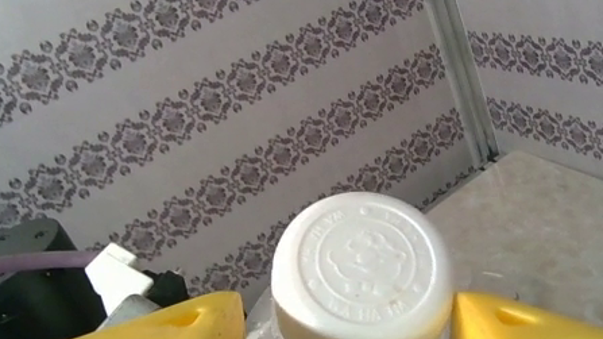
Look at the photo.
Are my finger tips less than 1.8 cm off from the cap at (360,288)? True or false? True.
